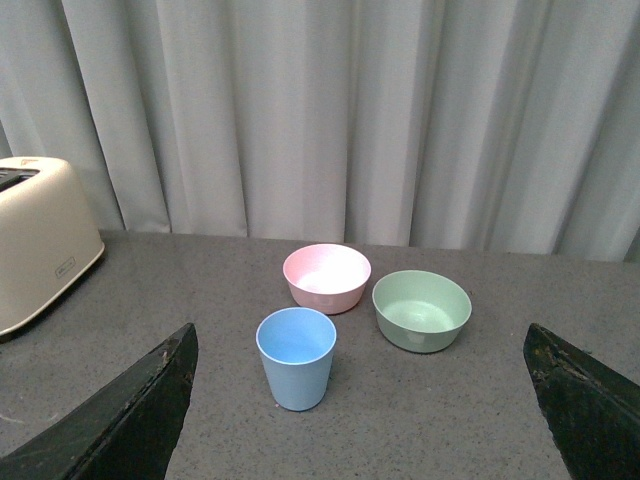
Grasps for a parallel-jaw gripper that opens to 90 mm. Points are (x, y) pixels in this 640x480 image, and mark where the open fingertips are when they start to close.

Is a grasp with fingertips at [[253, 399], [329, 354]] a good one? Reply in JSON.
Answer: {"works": false, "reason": "finger_hits_object"}

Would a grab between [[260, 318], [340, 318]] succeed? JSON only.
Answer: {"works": false, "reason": "slips"}

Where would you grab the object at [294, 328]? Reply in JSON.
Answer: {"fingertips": [[251, 355], [342, 351]]}

